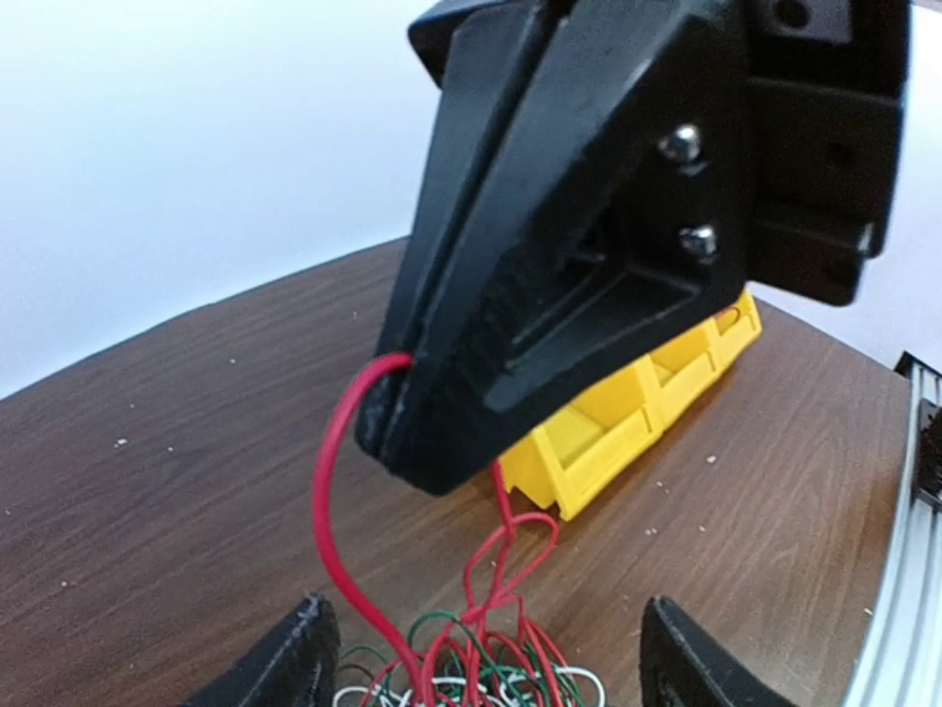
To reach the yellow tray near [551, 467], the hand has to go right.
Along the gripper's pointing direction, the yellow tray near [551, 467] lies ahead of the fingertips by 18.1 cm.
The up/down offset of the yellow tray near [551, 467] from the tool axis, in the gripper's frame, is 8.9 cm down.
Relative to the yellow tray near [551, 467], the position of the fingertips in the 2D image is lower.
